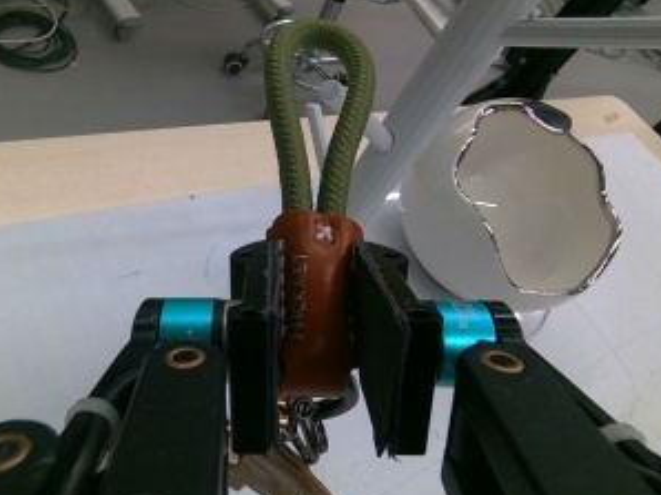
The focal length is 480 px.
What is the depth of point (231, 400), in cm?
7.6
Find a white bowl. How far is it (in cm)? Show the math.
Pixel: (511, 225)
Edges: (439, 282), (579, 142)
Apparent size = √((579 - 439)² + (282 - 142)²) = 198 px
True size ≈ 13.1 cm
Distance = focal length · true size / apparent size = 480 · 13.1 / 198 = 31.8 cm
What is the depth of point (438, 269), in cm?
29.4
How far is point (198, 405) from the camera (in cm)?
5.9
